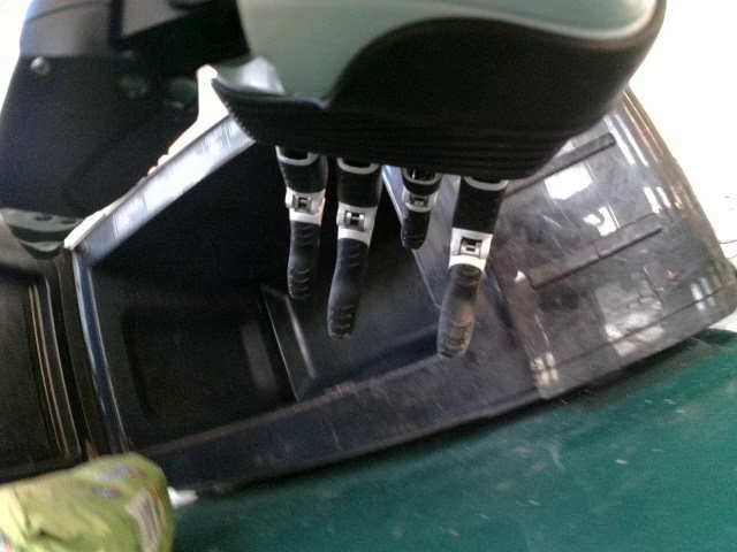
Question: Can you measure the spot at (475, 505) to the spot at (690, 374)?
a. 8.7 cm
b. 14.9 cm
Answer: a

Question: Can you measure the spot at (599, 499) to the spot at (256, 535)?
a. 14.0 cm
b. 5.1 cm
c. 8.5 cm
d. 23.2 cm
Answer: a

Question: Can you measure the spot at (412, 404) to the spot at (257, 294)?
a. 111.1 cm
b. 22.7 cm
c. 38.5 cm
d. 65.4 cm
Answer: c

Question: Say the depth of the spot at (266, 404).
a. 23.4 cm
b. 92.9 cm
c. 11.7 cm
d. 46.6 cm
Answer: d

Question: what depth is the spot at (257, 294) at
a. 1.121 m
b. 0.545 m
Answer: b

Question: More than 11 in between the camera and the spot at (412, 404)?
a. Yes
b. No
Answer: b

